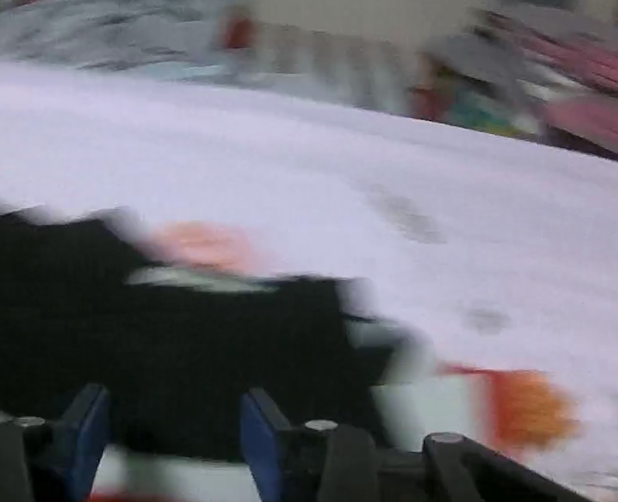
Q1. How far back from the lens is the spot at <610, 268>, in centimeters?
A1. 34.2 cm

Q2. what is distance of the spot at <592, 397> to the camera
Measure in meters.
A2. 0.254 m

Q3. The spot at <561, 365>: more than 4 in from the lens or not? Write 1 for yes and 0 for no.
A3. 1

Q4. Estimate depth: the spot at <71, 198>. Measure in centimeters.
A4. 30.3 cm

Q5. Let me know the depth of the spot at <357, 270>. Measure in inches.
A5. 11.7 in

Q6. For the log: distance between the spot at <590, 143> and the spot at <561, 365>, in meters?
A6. 0.668 m

